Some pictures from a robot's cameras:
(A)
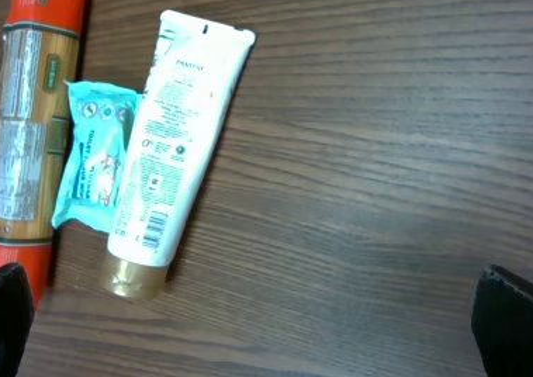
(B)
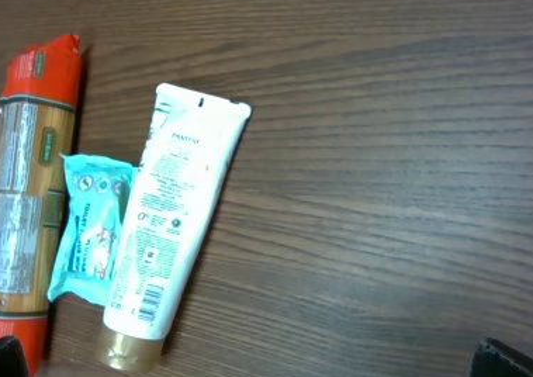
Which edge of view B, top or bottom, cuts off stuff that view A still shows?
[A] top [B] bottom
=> B
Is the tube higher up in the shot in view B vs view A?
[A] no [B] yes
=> A
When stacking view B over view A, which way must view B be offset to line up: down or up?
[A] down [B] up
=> B
